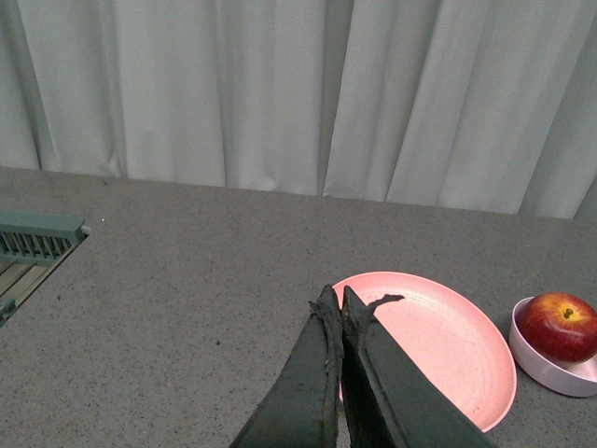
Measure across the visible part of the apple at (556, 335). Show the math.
Physical size ~ 7.9 cm
Edges: (556, 292), (556, 363)
Size in pixels = 363 - 292 = 71 px
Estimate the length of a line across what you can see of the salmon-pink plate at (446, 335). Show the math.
Physical size ~ 21.3 cm
Edges: (371, 272), (513, 399)
Size in pixels = sqrt((513 - 371)**2 + (399 - 272)**2) = 191 px
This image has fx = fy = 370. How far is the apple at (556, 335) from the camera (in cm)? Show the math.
Depth = focal length * physical size / size in pixels = 370 * 7.9 / 71 = 41.2 cm
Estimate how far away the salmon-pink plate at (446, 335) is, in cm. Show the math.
Depth = focal length * physical size / size in pixels = 370 * 21.3 / 191 = 41.3 cm
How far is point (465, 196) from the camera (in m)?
0.735
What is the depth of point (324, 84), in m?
0.650
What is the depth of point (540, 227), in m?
0.708
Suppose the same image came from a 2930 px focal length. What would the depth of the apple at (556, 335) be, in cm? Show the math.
Depth = focal length * physical size / size in pixels = 2930 * 7.9 / 71 = 326.0 cm
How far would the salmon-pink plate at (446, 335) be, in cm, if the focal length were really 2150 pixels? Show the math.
Depth = focal length * physical size / size in pixels = 2150 * 21.3 / 191 = 239.8 cm
